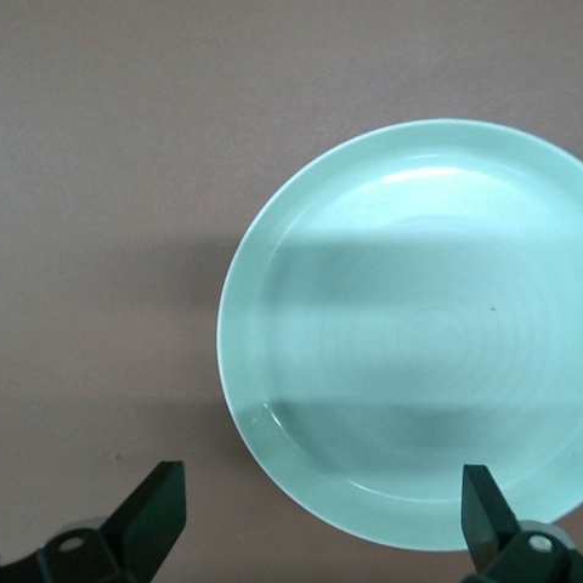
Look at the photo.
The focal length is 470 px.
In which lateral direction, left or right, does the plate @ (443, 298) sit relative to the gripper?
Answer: right
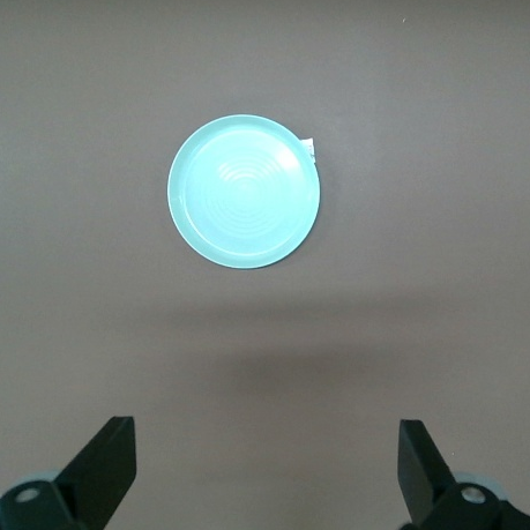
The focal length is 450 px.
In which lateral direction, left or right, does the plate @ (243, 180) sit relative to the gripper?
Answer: left
